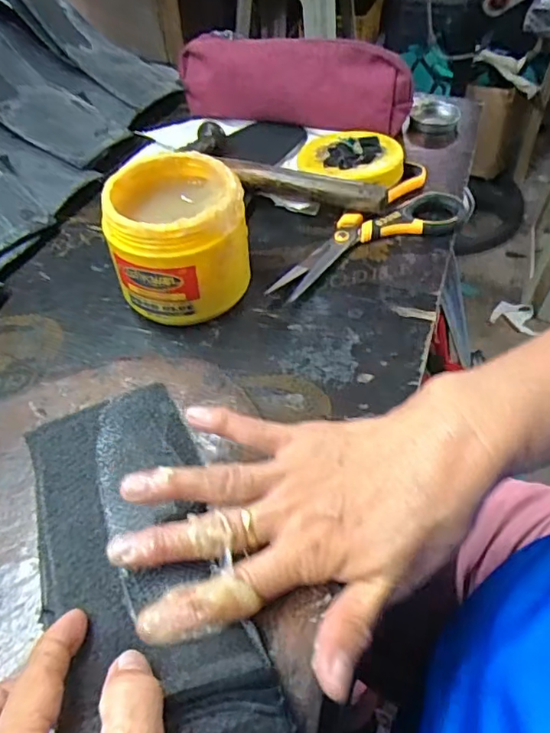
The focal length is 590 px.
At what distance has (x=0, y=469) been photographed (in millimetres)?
329

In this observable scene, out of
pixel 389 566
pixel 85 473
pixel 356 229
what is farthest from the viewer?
pixel 356 229

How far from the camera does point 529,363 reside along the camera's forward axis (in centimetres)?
27.6

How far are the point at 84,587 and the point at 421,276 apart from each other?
0.313 m

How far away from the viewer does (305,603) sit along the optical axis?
0.275 metres

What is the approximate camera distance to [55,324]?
1.406 ft

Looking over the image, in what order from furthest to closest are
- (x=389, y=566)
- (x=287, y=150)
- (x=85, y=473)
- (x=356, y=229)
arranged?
(x=287, y=150)
(x=356, y=229)
(x=85, y=473)
(x=389, y=566)

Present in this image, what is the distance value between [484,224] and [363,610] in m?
1.534

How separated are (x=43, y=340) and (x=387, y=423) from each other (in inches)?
10.38

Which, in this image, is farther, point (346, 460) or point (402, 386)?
point (402, 386)

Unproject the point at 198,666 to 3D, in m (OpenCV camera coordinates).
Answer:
(-0.031, 0.120, 0.234)

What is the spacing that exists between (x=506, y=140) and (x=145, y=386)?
60.99 inches

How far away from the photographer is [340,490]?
0.268m

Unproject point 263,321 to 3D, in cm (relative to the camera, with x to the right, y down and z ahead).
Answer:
(-0.8, -3.2, 42.5)

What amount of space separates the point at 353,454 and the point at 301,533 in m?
0.044

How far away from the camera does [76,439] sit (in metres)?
0.333

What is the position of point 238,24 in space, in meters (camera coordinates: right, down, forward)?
(-0.127, -1.180, 2.032)

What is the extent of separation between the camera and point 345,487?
10.54 inches

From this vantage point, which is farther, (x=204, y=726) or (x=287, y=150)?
(x=287, y=150)

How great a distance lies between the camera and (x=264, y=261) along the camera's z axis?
18.32 inches

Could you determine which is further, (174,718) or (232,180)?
(232,180)

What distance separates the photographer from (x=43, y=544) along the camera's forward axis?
0.958 ft

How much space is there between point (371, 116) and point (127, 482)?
43.0cm
